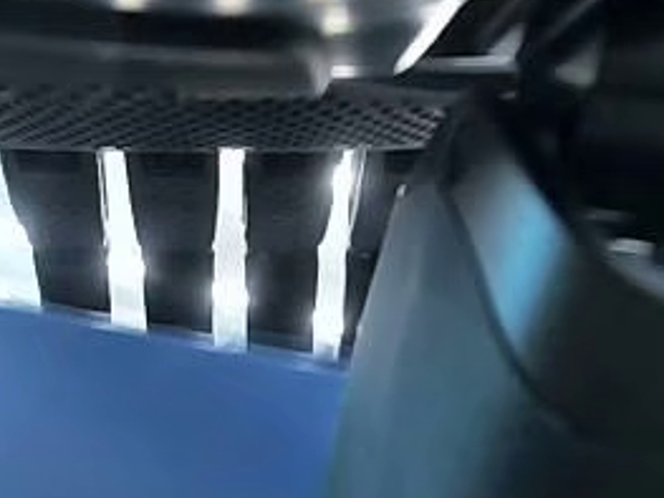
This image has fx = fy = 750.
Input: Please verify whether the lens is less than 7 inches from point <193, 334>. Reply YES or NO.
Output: YES
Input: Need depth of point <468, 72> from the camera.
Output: 66 millimetres
